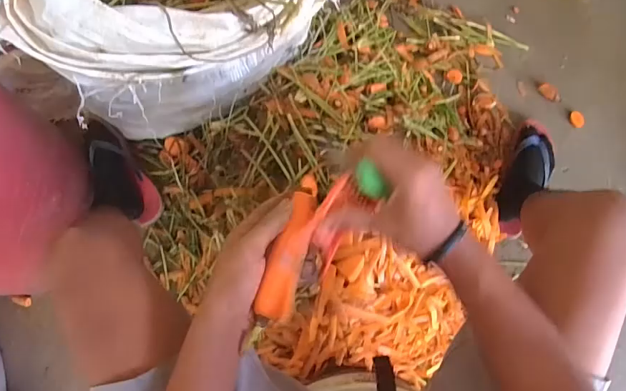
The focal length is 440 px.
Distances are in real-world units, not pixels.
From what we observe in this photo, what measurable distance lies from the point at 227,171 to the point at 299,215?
37.2 centimetres

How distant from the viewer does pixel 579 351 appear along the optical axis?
34.3 cm

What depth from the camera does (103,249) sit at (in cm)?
41.4

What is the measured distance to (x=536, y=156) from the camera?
2.830ft

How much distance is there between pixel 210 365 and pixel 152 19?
357 mm

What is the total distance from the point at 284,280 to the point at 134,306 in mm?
154

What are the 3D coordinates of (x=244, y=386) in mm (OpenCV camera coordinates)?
(-70, 197, 424)

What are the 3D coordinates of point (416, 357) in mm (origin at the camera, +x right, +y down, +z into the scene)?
(200, 296, 773)

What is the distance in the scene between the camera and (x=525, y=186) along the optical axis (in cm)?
84.4

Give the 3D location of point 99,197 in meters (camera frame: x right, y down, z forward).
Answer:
(-0.401, -0.009, 0.774)

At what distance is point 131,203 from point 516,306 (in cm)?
75.9

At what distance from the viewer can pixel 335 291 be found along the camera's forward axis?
0.648m

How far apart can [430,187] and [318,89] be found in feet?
1.305

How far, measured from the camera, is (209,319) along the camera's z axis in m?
0.375

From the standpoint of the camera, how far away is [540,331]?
1.044 ft

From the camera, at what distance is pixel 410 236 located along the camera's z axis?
0.369 metres

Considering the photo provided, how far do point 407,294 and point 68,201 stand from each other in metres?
0.624

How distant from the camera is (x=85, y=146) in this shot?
35.75 inches
